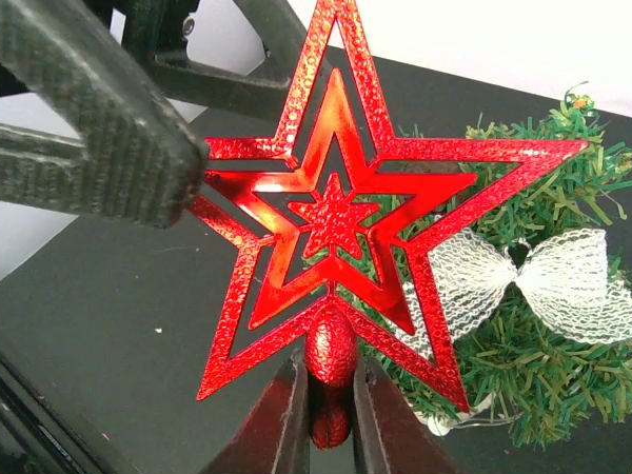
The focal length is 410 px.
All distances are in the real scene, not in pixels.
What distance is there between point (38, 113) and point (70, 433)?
0.424 m

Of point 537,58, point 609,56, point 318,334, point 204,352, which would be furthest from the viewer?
point 537,58

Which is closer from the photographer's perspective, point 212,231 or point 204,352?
point 204,352

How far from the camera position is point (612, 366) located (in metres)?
0.180

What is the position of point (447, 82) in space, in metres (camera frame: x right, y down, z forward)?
(0.217, -0.256, 0.679)

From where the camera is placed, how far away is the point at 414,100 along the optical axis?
662 mm

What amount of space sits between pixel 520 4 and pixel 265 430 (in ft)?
2.200

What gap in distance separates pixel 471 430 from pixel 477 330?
236mm

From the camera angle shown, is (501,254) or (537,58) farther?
(537,58)

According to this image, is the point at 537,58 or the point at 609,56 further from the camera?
the point at 537,58

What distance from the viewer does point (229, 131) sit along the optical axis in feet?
2.235

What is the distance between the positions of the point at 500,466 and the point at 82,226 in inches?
23.18

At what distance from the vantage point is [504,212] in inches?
6.71

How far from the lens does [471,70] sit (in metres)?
0.668

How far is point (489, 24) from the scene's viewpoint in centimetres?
60.0

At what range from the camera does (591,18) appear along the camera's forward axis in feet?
1.714

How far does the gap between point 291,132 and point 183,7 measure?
0.234ft

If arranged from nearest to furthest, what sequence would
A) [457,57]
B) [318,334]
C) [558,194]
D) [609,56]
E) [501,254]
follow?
[318,334]
[558,194]
[501,254]
[609,56]
[457,57]

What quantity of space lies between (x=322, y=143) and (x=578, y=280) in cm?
14.2

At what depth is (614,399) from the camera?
0.589ft

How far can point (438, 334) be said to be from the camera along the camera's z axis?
9.4 cm

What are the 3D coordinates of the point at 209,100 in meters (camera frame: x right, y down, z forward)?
(-0.034, -0.043, 0.130)

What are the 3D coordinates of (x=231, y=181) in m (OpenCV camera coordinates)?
(-0.020, -0.013, 0.095)
